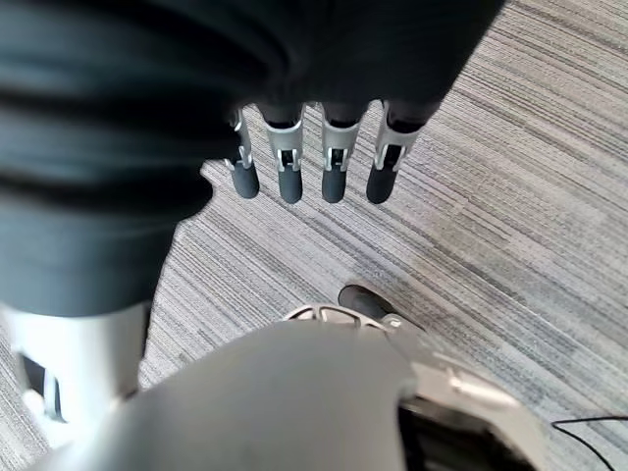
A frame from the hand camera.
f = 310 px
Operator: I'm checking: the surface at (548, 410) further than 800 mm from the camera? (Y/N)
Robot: N
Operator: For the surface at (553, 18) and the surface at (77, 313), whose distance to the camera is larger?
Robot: The surface at (553, 18)
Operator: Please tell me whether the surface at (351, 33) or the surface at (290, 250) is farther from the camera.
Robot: The surface at (290, 250)
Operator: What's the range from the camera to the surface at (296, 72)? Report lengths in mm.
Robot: 72 mm
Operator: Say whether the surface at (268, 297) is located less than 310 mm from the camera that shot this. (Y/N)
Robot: N
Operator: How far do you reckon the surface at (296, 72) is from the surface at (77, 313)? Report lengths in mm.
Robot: 90 mm
